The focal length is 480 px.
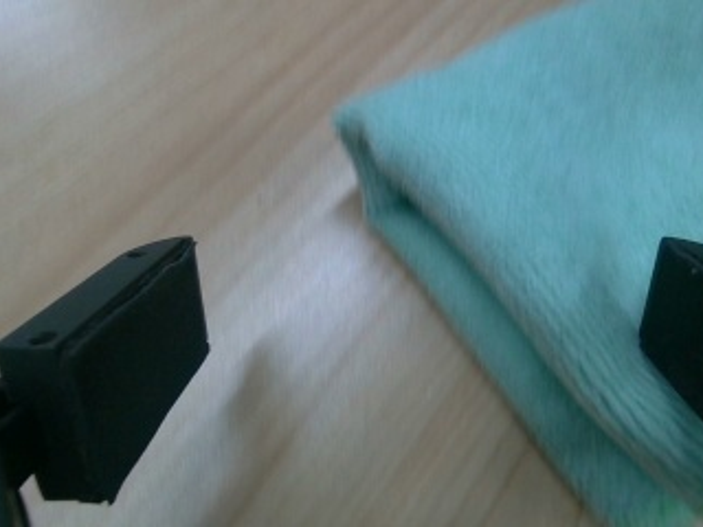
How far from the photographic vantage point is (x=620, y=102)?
5.39 inches

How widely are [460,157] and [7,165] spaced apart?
0.422ft

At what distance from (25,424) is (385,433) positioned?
2.97 inches

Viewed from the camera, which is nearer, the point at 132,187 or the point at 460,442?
the point at 460,442

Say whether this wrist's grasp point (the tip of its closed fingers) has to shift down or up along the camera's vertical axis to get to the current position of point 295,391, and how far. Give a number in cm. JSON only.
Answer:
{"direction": "down", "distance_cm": 3.0}

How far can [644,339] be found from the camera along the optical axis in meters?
0.088

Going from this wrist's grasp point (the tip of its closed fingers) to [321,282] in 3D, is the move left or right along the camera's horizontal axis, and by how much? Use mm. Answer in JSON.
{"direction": "left", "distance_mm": 27}

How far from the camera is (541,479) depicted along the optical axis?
109 millimetres

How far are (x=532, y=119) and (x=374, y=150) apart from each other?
49 millimetres

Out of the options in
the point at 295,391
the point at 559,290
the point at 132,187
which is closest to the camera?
the point at 559,290

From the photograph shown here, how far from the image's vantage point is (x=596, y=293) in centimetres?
9.6

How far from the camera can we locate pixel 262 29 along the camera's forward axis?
6.46 inches

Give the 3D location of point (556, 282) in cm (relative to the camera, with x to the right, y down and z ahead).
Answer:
(4.3, 0.4, 9.6)

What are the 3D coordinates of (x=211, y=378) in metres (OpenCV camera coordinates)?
(-0.034, 0.028, 0.120)

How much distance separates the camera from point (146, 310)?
7.4cm

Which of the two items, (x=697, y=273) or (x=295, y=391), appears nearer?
(x=697, y=273)

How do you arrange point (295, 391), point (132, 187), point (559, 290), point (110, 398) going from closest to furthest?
point (110, 398) → point (559, 290) → point (295, 391) → point (132, 187)

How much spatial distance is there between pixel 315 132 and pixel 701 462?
12.5 centimetres

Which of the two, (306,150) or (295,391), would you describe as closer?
(295,391)

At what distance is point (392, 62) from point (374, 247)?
6.7cm

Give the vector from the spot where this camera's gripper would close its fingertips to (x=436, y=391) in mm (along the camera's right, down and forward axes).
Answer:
(1, 30, 8)

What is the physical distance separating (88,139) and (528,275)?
131 mm

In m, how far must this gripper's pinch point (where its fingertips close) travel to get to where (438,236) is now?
0.011

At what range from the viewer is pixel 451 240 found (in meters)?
0.111

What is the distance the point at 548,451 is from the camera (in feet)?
0.359

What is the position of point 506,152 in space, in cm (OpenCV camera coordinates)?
(3.9, -2.8, 11.8)

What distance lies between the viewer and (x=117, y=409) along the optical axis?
67 mm
